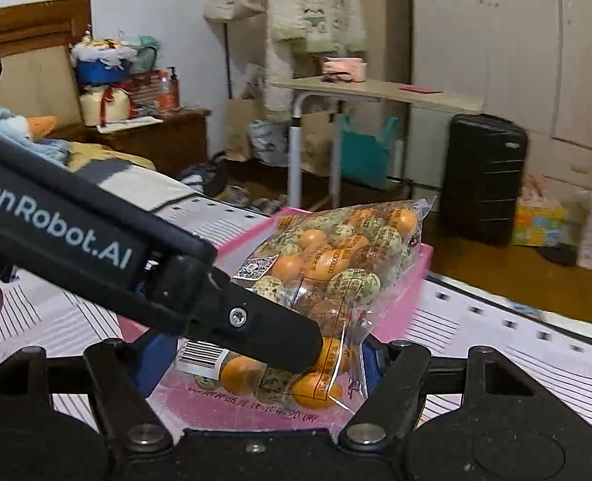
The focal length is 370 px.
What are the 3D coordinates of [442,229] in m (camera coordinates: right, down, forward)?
(0.656, -0.048, 1.574)

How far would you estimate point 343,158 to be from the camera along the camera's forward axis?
150.0cm

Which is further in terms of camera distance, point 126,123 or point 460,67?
point 460,67

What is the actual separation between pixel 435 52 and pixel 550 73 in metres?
0.53

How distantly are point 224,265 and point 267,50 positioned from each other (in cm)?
118.6

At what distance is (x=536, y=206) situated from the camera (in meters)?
1.38

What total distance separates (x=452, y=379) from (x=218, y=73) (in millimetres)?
1956

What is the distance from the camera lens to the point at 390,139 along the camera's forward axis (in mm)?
1525

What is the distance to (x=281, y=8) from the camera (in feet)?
3.93

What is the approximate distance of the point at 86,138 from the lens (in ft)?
3.71

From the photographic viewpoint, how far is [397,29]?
153.4cm

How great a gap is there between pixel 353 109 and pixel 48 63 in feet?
4.56

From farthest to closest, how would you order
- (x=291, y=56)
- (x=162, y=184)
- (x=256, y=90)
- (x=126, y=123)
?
1. (x=256, y=90)
2. (x=291, y=56)
3. (x=126, y=123)
4. (x=162, y=184)

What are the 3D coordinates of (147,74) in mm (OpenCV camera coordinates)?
(-587, -677, 1318)

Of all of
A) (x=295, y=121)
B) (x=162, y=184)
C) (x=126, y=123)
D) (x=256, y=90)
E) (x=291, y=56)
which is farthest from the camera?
(x=256, y=90)

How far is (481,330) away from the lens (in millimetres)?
426

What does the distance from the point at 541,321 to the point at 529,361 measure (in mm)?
106

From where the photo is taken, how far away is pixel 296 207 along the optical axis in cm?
115.3

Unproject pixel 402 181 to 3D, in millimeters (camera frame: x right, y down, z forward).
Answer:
(483, -261, 1618)

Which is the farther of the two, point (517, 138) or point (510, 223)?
point (510, 223)

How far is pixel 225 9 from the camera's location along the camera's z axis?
5.011 ft

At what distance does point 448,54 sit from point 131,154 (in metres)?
1.33

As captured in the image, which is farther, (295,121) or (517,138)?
(517,138)
